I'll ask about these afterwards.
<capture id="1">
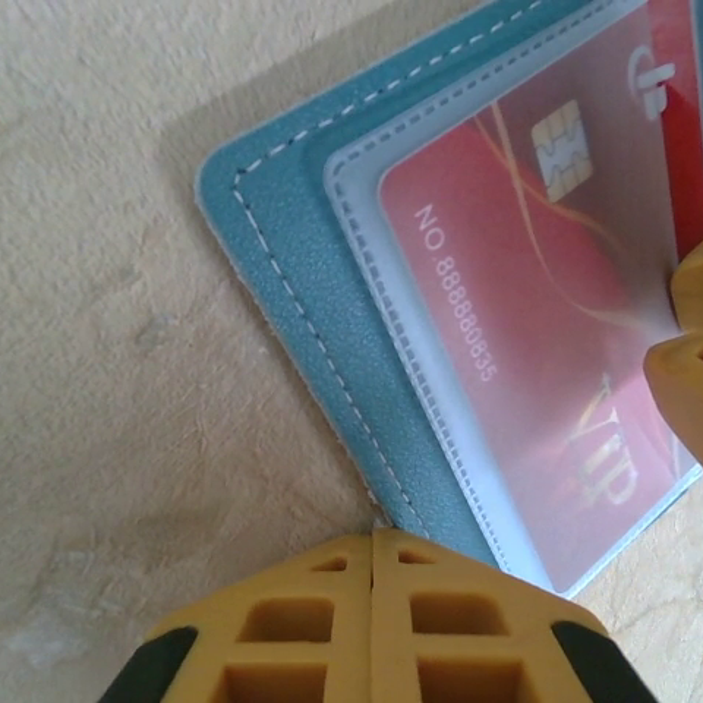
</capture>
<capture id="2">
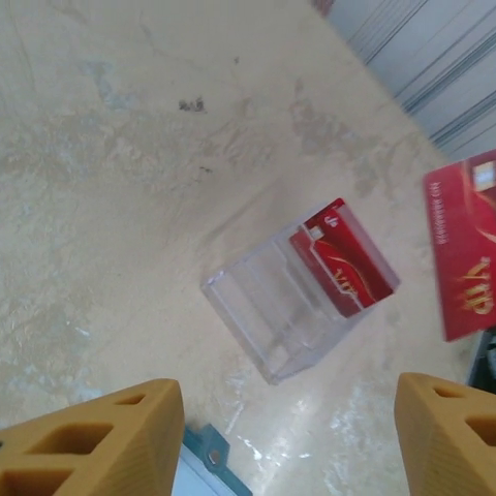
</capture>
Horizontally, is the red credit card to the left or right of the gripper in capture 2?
right

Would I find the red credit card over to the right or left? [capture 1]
right

